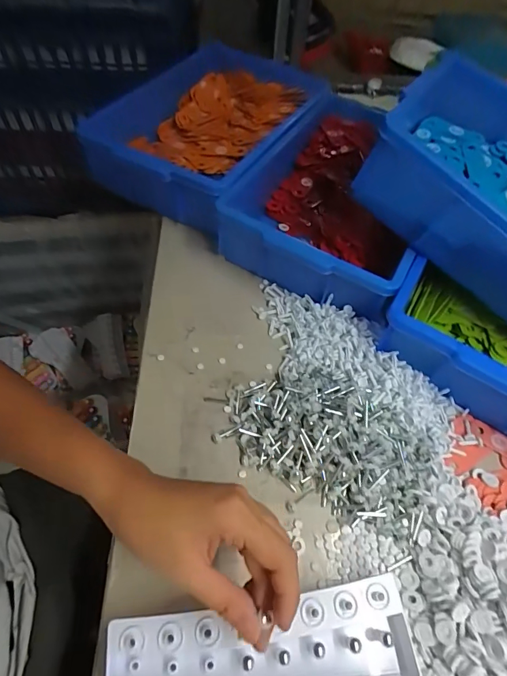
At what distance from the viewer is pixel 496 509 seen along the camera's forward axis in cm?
38.5

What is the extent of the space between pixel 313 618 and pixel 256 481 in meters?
0.125

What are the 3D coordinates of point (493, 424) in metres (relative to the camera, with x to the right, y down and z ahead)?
(0.265, 0.095, 0.433)

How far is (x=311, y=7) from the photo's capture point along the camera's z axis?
0.848 m

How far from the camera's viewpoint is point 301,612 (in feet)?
1.006

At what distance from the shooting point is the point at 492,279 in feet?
1.347

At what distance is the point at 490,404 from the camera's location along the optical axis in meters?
0.414

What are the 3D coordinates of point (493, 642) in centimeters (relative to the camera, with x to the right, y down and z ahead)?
(18.6, 23.7, 30.4)

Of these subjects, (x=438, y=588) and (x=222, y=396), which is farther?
(x=222, y=396)

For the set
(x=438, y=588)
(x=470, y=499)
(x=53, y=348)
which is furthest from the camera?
(x=53, y=348)

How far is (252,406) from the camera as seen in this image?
1.398ft

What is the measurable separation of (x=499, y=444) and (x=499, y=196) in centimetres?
28.4

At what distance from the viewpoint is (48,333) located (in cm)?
124.0

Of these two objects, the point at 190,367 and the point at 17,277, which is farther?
the point at 17,277

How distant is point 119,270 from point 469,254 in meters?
0.955

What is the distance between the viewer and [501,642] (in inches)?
11.95

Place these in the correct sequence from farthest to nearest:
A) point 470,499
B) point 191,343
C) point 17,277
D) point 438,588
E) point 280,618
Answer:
1. point 17,277
2. point 191,343
3. point 470,499
4. point 438,588
5. point 280,618

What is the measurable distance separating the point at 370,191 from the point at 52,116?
840 millimetres

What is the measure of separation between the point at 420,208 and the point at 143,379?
346 mm

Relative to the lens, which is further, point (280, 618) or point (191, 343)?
point (191, 343)

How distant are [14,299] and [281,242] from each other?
1.003m

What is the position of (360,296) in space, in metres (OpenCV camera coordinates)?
(0.128, -0.049, 0.468)

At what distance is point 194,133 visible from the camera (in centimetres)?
69.4
